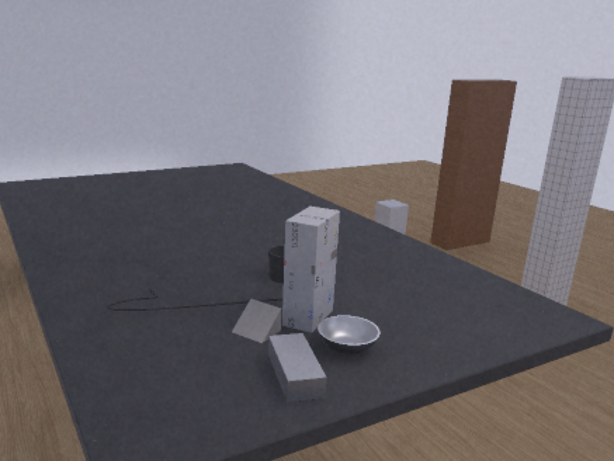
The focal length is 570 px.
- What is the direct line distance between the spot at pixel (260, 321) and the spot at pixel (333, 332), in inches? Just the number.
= 5
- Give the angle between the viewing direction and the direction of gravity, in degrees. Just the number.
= 72
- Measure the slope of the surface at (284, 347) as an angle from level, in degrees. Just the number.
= 1
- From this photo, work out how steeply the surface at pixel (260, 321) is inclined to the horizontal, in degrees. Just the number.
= 38
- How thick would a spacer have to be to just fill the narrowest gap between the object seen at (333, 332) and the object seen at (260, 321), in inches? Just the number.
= 3
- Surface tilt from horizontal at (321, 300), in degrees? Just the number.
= 90
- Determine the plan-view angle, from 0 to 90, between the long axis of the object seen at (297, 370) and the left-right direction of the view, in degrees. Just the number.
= 75
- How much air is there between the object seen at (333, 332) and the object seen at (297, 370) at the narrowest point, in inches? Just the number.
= 1
